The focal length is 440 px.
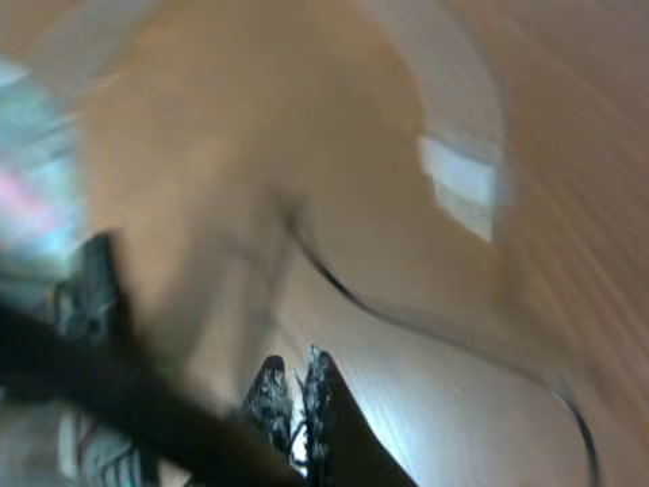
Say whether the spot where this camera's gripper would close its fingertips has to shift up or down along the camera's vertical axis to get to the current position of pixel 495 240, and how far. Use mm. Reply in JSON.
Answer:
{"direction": "up", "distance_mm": 37}

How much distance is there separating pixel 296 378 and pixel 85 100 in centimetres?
67.5

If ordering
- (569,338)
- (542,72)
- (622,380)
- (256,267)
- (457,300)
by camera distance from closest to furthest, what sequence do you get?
(622,380) < (569,338) < (457,300) < (542,72) < (256,267)

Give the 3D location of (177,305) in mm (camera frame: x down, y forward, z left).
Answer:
(72, 500, 172)

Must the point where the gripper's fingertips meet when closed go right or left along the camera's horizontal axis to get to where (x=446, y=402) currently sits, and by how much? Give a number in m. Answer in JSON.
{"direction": "right", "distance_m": 0.099}

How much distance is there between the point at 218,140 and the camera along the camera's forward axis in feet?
1.817

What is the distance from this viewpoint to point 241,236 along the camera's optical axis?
0.485m

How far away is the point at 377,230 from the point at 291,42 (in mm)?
289

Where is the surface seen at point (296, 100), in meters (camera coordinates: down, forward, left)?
(-0.166, 0.508, 0.033)

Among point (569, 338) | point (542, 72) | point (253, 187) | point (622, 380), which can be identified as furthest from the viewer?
point (253, 187)

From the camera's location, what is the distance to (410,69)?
17.54 inches

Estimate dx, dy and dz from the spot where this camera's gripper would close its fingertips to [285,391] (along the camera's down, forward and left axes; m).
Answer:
(0.101, 0.306, 0.028)

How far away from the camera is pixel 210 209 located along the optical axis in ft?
1.713

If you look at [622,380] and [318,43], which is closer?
[622,380]

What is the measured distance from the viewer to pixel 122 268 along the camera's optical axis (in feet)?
1.868

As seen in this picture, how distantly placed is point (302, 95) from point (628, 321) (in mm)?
376

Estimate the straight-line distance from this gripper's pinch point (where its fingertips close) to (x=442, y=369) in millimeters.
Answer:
276

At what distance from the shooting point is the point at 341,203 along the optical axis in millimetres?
435

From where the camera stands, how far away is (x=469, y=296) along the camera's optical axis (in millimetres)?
352

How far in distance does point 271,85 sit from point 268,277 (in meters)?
0.246

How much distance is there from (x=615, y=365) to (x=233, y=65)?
21.01 inches

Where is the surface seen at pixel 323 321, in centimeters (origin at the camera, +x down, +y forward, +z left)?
(7.1, 40.5, 0.2)

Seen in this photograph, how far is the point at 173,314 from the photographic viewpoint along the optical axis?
1.634 feet

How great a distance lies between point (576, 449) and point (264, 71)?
0.497 meters

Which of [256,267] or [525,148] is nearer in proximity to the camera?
[525,148]

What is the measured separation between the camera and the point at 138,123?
0.658 m

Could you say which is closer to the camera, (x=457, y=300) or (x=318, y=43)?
(x=457, y=300)
